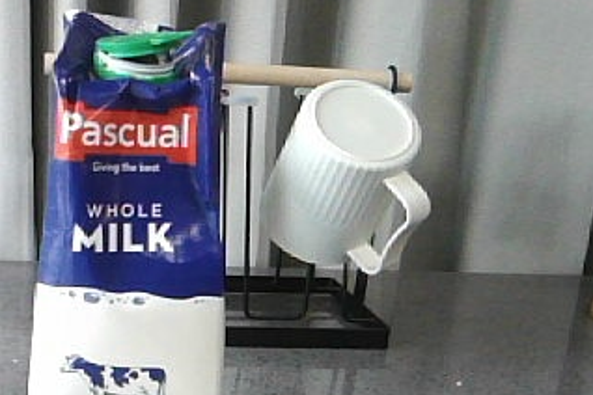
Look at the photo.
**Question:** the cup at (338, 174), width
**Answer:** About 9.6 cm, judging by the image.

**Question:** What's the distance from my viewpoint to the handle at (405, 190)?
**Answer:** Somewhere near 54.1 cm.

